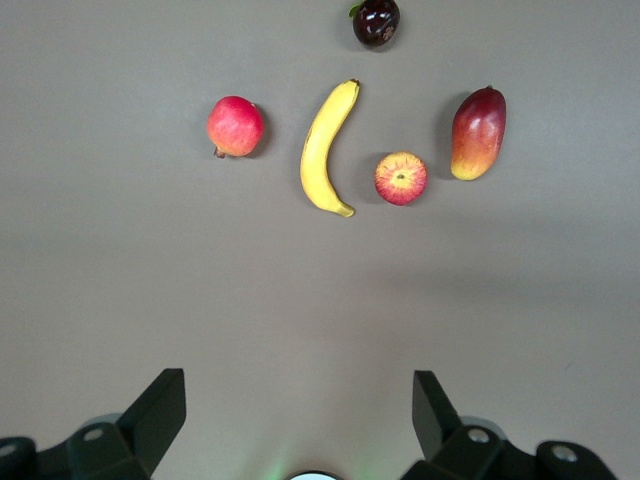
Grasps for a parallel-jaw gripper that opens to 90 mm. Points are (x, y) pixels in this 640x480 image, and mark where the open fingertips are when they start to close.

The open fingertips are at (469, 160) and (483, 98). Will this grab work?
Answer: No

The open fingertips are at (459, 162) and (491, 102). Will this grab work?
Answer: No

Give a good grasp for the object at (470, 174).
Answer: [[444, 135], [508, 133]]

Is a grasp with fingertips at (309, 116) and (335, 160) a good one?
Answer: Yes

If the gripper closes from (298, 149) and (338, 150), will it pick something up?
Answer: Yes

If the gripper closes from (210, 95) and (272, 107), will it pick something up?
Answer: No

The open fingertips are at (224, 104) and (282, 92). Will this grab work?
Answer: No

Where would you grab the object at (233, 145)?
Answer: [[231, 159], [244, 94]]

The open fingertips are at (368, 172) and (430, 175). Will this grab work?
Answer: Yes

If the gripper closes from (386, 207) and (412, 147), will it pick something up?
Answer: Yes

